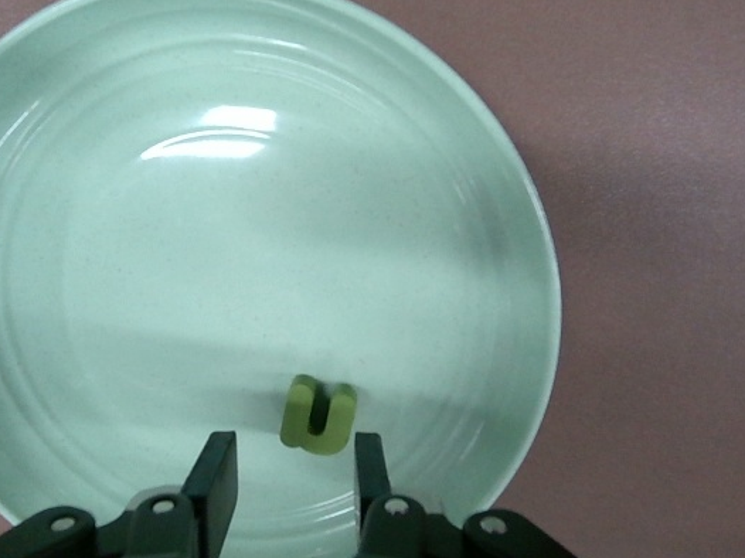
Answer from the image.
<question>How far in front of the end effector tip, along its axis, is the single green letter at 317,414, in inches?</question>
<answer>About 1.0 inches, forward only.</answer>
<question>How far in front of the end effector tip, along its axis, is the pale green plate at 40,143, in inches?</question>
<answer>About 0.5 inches, forward only.</answer>
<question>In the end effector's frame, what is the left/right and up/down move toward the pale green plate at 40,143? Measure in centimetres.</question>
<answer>It's 7.8 centimetres to the left and 10.2 centimetres up in the gripper's frame.</answer>
